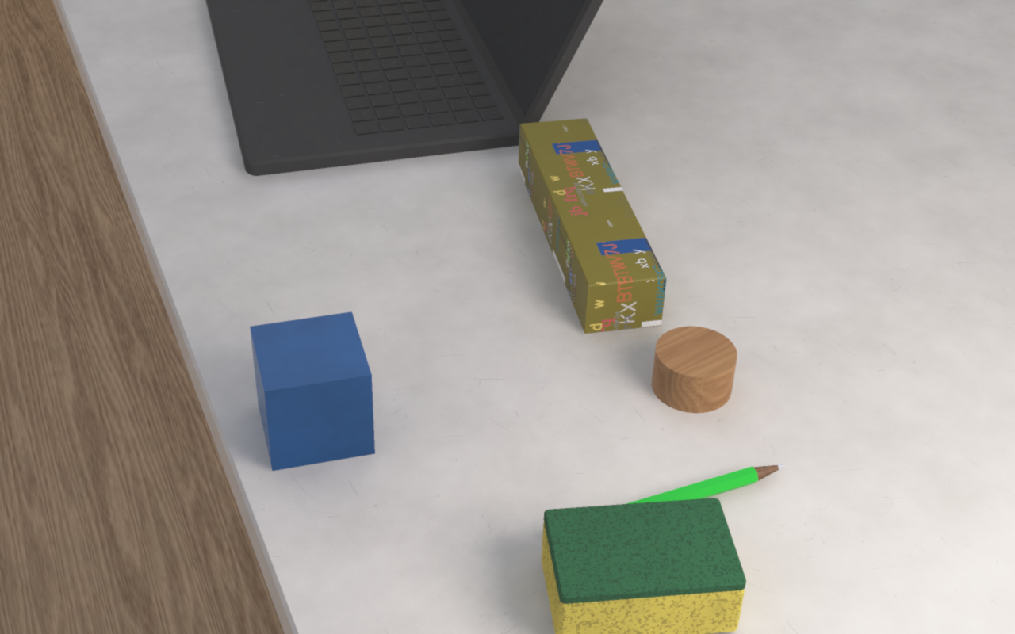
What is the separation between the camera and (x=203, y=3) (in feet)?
4.10

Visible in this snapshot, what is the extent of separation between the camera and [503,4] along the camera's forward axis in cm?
114.2

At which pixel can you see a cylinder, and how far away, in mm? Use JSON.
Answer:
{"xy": [694, 369], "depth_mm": 827}

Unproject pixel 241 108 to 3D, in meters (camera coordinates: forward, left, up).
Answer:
(1.083, 0.200, 0.156)

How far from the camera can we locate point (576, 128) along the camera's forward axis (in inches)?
40.18

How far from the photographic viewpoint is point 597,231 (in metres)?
0.92

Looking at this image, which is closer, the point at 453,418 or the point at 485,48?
the point at 453,418

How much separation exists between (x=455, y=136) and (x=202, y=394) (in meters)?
0.31

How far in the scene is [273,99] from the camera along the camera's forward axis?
1.09m

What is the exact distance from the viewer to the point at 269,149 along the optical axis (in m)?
1.04

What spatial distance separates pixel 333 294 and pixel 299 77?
27.2cm

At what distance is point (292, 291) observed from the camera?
0.92 metres

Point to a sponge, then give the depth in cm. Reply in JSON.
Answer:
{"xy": [642, 568], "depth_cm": 69.2}

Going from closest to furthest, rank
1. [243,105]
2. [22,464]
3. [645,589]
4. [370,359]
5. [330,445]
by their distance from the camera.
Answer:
1. [645,589]
2. [330,445]
3. [370,359]
4. [243,105]
5. [22,464]

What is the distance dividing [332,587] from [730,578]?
0.652ft

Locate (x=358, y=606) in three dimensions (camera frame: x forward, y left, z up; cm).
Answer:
(71.6, 7.4, -14.4)

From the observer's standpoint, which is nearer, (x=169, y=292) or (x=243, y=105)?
(x=169, y=292)

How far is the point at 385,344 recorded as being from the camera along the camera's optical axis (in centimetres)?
88.2

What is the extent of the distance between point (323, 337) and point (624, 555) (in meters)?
0.21
